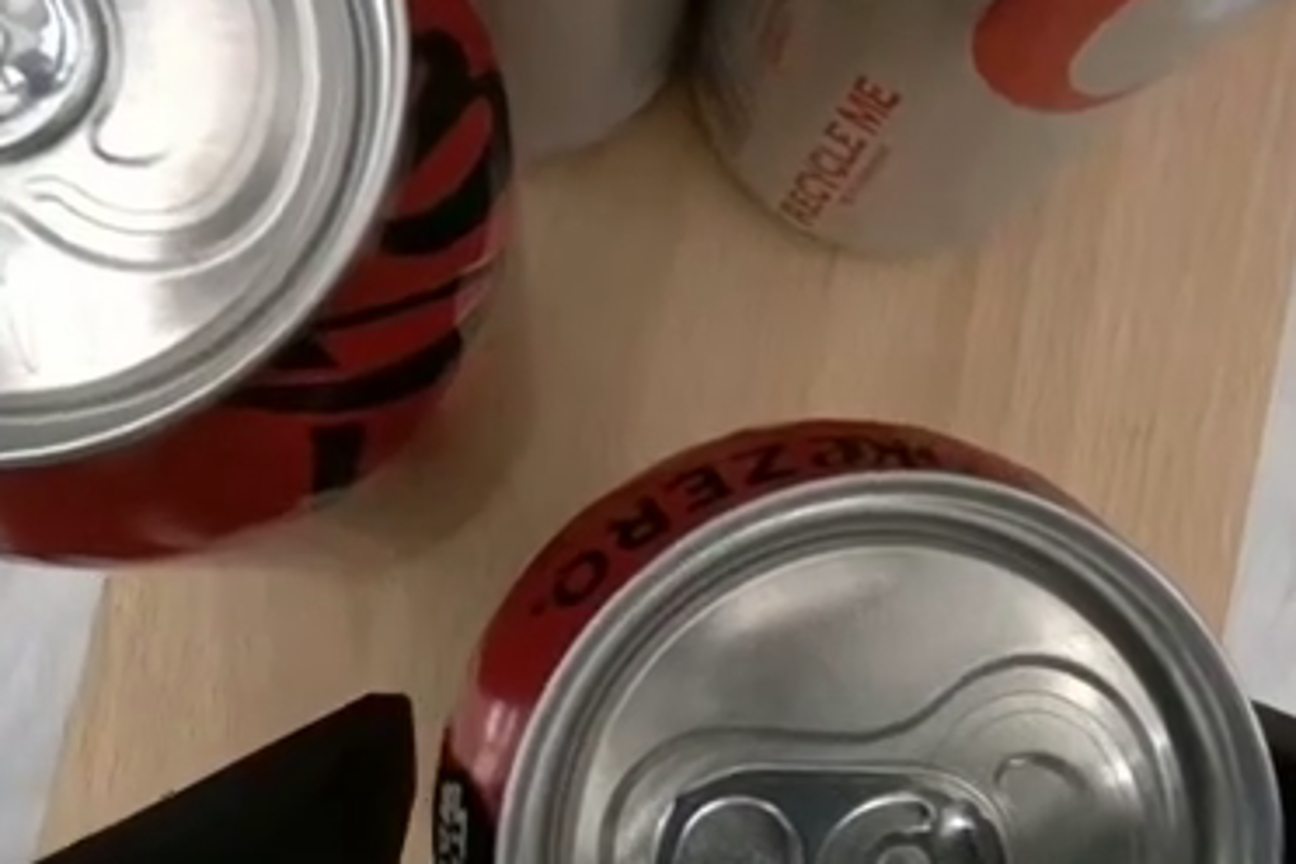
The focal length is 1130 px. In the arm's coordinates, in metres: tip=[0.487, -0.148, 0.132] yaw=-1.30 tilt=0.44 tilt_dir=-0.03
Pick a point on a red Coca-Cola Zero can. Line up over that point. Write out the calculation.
Red Coca-Cola Zero can: at (869, 830)
Spot straight below the gripper: (789, 740)
Offset right in the picture ≈ -0.002 m
Offset up in the picture ≈ -0.003 m
Picture right, in the arm's axes = (cos(yaw), sin(yaw)) = (cos(-1.30), sin(-1.30)) = (0.267, -0.964)
Picture up, in the arm's axes = (-sin(yaw), cos(yaw)) = (0.964, 0.267)
Move = offset right × picture right + offset up × picture up = -0.002 × (0.267, -0.964) + (-0.003) × (0.964, 0.267) = (-0.003, 0.001) m
New position = tip + move = (0.487, -0.148) + (-0.003, 0.001) = (0.484, -0.147) m
Length of the move = √((-0.003)² + 0.001²) = 0.003 m
Lined up already (within 0.02 m)? 0.003 < 0.02, so yes
